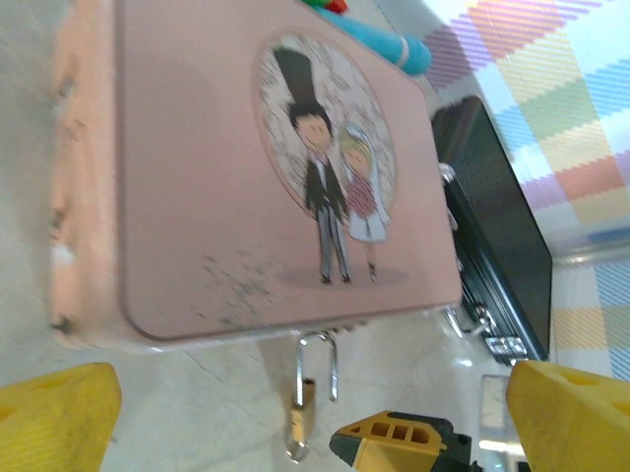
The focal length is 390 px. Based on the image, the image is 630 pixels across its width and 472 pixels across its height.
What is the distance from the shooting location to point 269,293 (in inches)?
6.13

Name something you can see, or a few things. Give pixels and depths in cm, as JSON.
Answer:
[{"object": "pink wedding-couple tin", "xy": [198, 177], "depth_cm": 14.3}]

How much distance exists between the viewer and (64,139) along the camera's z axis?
18.3 cm

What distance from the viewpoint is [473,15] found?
0.501 m

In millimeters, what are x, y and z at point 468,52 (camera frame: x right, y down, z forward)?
(225, -262, 543)

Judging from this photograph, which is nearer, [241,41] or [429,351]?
[241,41]

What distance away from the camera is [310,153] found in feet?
0.633

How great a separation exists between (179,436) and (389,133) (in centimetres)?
21.8

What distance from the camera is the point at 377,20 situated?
1.608 feet

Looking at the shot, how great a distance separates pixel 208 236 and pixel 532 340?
0.448 meters

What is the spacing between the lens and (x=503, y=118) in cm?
62.0

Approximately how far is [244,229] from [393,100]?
170 millimetres

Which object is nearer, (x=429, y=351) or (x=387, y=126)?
(x=387, y=126)

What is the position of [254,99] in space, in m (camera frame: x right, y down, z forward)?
(-0.025, -0.061, 0.172)

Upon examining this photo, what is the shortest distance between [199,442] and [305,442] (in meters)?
0.080

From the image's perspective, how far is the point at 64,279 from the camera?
169 mm

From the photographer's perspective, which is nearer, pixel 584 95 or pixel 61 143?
pixel 61 143

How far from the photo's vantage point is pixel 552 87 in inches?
22.02
